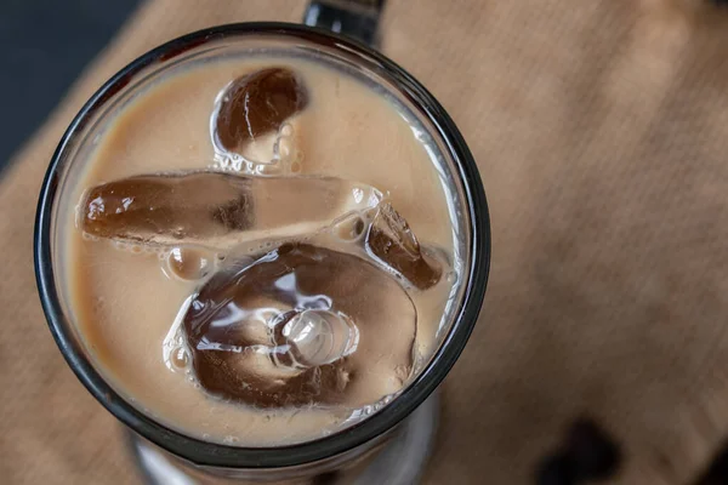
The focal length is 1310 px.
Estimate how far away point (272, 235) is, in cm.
21.9
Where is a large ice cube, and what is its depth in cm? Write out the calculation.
Location: (217, 207)
Endpoints: (79, 212), (380, 198)
Span in pixels = √((380 - 79)² + (212 - 198)²) = 301 px
Physical span ≈ 5.0 cm
Depth = focal length × physical span / span in pixels = 1310 × 5.0 / 301 = 21.8 cm
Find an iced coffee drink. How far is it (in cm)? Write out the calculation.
Location: (259, 249)
Endpoints: (66, 263), (455, 234)
Span in pixels = √((455 - 66)² + (263 - 234)²) = 390 px
Physical span ≈ 6.5 cm
Depth = focal length × physical span / span in pixels = 1310 × 6.5 / 390 = 21.8 cm
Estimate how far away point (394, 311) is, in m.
0.213
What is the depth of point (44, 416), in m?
0.275
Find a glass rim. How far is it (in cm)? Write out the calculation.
Location: (331, 440)
Endpoints: (62, 353), (481, 182)
Span in pixels = √((481 - 62)² + (353 - 182)²) = 453 px
Physical span ≈ 7.4 cm
Depth = focal length × physical span / span in pixels = 1310 × 7.4 / 453 = 21.4 cm
